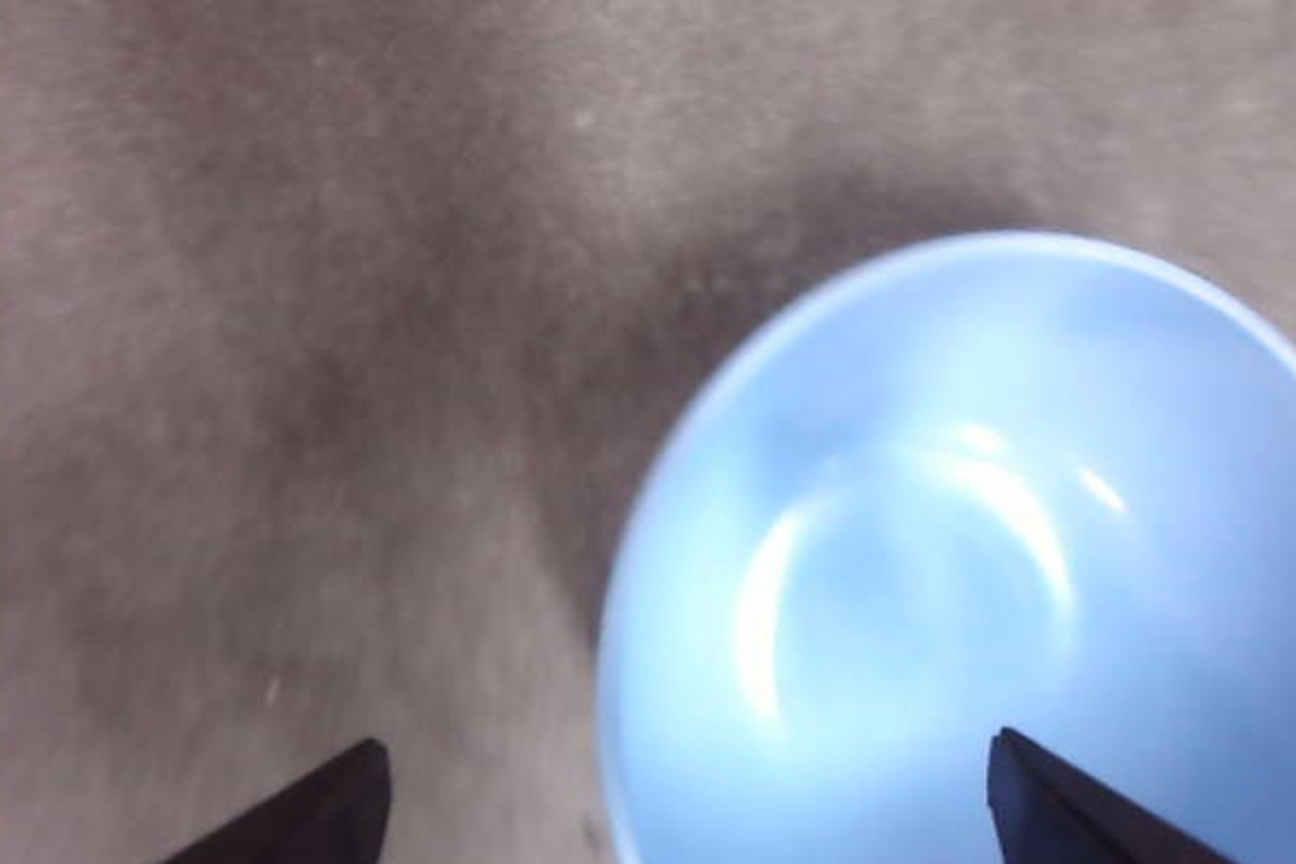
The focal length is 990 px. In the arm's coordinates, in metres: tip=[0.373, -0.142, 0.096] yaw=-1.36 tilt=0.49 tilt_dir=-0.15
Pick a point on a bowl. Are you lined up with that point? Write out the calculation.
Bowl: at (961, 609)
Spot straight below the gripper: (660, 734)
Offset right in the picture ≈ 0.064 m
Offset up in the picture ≈ 0.020 m
Picture right, in the arm's axes = (cos(yaw), sin(yaw)) = (cos(-1.36), sin(-1.36)) = (0.209, -0.978)
Picture up, in the arm's axes = (-sin(yaw), cos(yaw)) = (0.978, 0.209)
Move = offset right · picture right + offset up · picture up = 0.064 · (0.209, -0.978) + 0.020 · (0.978, 0.209) = (0.033, -0.058) m
New position = tip + move = (0.373, -0.142) + (0.033, -0.058) = (0.406, -0.200) m
Distance to move = √(0.033² + (-0.058)²) = 0.067 m
Lined up (within 0.02 m)? 0.067 ≥ 0.02, so no
